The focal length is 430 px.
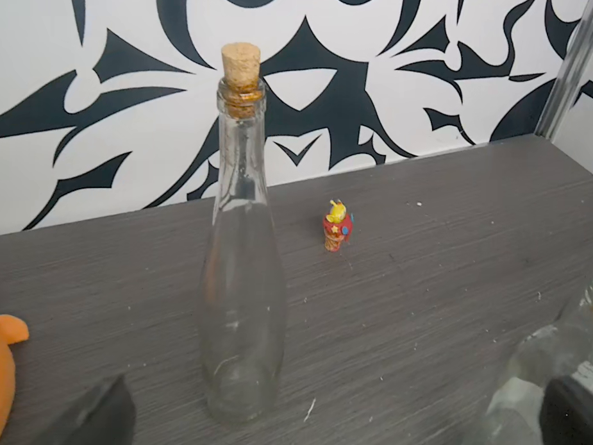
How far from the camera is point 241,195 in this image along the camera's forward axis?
28.8cm

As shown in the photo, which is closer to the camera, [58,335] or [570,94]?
[58,335]

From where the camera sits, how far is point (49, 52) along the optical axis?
19.51 inches

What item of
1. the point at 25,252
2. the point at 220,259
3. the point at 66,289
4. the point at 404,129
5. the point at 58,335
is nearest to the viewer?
the point at 220,259

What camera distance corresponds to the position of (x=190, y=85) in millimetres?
578

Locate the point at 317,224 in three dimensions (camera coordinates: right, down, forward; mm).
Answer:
(35, -1, 648)

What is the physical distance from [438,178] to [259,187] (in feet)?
1.768

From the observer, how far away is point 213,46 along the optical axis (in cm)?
55.6

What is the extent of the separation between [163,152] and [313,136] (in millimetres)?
234

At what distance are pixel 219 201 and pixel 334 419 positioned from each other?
26.5cm

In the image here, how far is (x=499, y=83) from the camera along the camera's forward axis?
780 mm

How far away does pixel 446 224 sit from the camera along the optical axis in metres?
0.665

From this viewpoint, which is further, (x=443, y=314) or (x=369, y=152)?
(x=369, y=152)

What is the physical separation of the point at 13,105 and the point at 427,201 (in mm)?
587

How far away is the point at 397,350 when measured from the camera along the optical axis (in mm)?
509

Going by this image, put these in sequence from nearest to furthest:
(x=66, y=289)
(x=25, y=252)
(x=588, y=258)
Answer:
(x=66, y=289) → (x=25, y=252) → (x=588, y=258)

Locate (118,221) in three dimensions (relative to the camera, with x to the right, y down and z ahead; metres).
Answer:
(-0.244, -0.006, 0.627)

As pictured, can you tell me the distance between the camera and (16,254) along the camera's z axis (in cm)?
57.5

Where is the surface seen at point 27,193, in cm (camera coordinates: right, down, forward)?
(-34.8, -3.9, 59.1)

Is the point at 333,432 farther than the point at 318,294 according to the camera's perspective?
No

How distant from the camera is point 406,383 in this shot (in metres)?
0.482

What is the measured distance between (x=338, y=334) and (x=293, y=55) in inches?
14.18

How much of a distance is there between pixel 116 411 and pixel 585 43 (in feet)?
3.241
